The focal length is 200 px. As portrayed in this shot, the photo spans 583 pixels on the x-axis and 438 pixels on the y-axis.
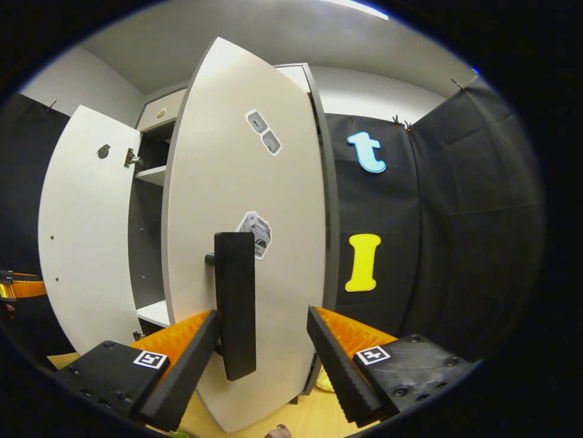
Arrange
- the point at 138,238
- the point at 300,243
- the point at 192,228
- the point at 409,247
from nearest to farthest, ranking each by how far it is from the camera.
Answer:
1. the point at 192,228
2. the point at 300,243
3. the point at 138,238
4. the point at 409,247

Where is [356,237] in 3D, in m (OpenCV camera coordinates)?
(0.312, 0.097, 0.890)

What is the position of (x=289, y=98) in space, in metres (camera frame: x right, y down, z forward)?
(0.008, -0.221, 0.262)

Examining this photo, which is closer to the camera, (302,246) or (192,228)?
(192,228)

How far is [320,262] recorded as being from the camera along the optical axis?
0.930 ft

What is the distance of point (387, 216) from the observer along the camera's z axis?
893 millimetres

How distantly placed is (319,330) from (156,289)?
1.858 feet

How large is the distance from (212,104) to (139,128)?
47.3 centimetres

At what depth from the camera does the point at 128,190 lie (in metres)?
0.365

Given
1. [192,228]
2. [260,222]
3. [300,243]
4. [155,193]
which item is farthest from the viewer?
[155,193]

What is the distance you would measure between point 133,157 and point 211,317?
52.2 cm

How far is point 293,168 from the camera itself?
0.784ft

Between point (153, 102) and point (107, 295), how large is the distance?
65.1 centimetres

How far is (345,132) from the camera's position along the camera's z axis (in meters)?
0.959

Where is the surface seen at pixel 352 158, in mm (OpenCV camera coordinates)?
(327, -351, 933)

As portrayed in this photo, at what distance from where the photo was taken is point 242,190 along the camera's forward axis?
165 millimetres

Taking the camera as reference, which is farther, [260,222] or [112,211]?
[112,211]

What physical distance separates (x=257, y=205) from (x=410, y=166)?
107.5cm

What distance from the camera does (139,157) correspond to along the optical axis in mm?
395

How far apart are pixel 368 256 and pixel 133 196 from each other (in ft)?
3.185

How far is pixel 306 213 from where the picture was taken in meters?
0.256

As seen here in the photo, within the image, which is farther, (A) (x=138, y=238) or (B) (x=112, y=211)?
(A) (x=138, y=238)

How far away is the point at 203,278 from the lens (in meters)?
0.126
